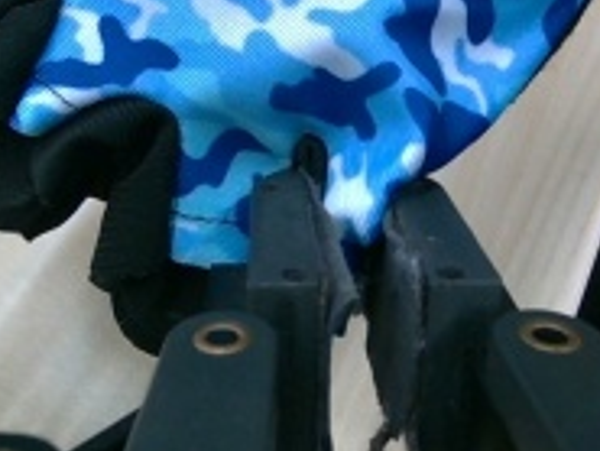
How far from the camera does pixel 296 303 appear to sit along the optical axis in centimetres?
7.3

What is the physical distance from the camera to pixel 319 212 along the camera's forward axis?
0.291ft

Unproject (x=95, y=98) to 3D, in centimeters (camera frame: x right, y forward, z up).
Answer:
(-2.6, 8.7, 1.6)

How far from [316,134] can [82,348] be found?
87 millimetres

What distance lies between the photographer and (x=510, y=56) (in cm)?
8.9

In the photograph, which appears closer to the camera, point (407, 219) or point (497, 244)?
point (407, 219)

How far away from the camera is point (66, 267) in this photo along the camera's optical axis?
0.525 feet

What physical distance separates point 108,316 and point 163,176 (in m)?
0.073

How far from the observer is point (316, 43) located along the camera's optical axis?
84 millimetres

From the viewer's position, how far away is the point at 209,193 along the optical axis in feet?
0.310

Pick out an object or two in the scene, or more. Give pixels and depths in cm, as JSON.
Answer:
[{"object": "glove", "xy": [280, 30], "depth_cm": 8.3}]

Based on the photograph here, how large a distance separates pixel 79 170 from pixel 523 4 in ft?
0.197

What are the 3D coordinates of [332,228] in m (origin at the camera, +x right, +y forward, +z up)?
(0.004, 0.090, 0.000)

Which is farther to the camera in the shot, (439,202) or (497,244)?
(497,244)

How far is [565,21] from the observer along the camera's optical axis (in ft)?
0.292

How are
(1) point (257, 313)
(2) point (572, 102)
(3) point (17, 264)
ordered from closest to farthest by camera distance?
(1) point (257, 313), (3) point (17, 264), (2) point (572, 102)

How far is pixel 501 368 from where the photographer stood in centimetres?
6.7
